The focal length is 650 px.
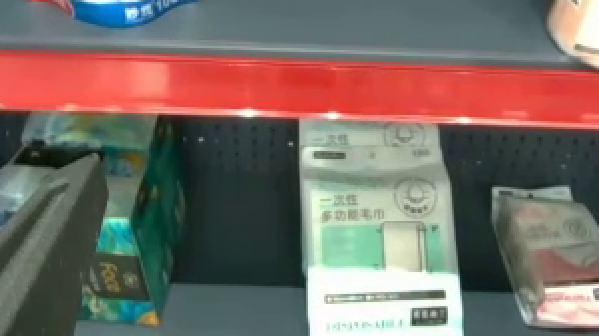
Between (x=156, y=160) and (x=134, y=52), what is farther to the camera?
(x=156, y=160)

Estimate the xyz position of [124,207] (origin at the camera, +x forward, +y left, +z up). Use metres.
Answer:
(0.603, 0.159, -0.037)

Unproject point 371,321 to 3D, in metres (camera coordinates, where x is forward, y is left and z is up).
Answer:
(0.687, -0.078, -0.163)

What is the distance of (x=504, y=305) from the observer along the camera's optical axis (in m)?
0.75

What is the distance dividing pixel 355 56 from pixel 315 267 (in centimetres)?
32.1

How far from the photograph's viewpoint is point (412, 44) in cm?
44.3

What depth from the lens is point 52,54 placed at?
433 millimetres

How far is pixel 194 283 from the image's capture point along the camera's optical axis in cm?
75.7

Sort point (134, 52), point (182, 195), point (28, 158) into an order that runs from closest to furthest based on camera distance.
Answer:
point (134, 52) → point (28, 158) → point (182, 195)

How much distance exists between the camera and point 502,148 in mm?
827

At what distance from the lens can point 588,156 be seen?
83.8 centimetres

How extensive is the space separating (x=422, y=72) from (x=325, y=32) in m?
0.07

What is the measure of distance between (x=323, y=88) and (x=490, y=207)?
47.9 cm

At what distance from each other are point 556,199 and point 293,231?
1.107ft

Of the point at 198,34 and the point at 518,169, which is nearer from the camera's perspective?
the point at 198,34

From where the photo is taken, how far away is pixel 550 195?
2.725 ft

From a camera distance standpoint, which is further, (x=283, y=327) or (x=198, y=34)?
(x=283, y=327)

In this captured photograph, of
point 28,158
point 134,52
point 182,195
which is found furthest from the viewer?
point 182,195

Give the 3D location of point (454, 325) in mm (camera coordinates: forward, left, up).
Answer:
(697, -170, -171)

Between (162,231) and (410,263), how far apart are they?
273 millimetres

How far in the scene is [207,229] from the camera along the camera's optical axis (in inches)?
31.73

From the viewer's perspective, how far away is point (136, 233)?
0.61 metres

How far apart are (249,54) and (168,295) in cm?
39.4
